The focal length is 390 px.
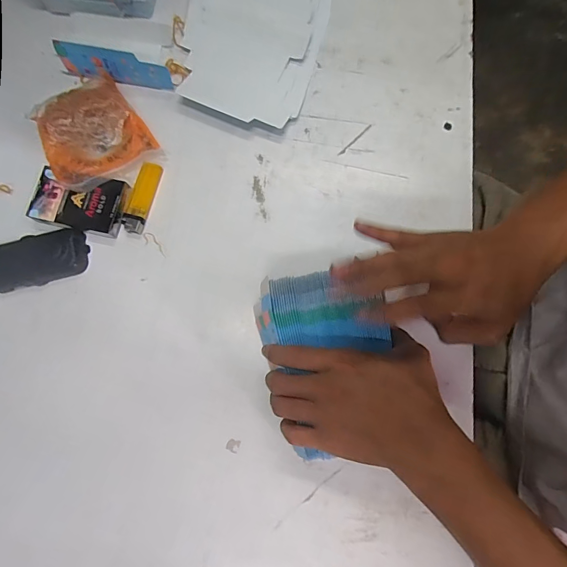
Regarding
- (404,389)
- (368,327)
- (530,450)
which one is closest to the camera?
(404,389)

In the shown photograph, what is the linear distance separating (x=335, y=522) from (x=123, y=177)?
41.4cm

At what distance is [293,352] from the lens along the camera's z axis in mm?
329

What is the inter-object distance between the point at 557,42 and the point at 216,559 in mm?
1518

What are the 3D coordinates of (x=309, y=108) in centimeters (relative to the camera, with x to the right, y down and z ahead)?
(3.0, -20.1, 44.6)

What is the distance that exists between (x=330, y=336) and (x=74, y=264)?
28.2cm

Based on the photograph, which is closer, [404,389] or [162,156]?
[404,389]

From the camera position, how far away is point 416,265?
28.6 cm

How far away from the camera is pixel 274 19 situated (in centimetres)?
46.5

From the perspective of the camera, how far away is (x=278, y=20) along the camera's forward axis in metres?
0.465

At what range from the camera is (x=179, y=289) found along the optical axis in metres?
0.420

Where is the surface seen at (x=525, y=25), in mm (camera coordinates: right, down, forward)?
(729, -777, 1168)

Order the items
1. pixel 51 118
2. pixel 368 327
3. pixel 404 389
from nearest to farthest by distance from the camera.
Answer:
pixel 404 389
pixel 368 327
pixel 51 118

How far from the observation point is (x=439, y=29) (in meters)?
0.458

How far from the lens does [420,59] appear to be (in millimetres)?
449

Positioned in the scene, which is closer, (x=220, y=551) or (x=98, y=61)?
(x=220, y=551)

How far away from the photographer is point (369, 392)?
298 mm

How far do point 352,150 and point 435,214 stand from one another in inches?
4.55

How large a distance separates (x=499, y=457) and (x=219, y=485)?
28.8cm

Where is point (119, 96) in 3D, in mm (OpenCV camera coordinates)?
(-190, -216, 448)

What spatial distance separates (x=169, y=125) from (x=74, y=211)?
14.5cm

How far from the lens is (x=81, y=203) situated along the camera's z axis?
420 mm

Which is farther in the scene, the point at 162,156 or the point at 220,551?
the point at 162,156
